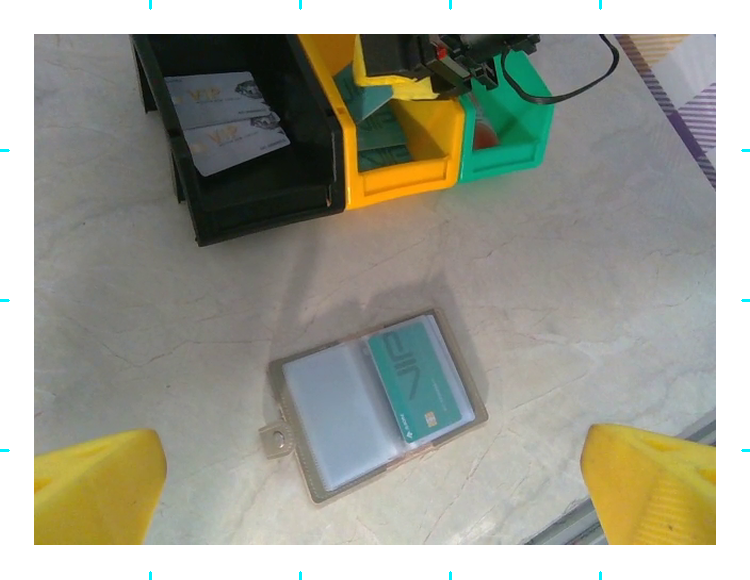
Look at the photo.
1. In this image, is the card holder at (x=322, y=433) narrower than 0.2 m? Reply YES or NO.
YES.
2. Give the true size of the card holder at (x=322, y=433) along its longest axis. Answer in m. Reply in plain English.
At full length, the card holder at (x=322, y=433) measures close to 0.171 m.
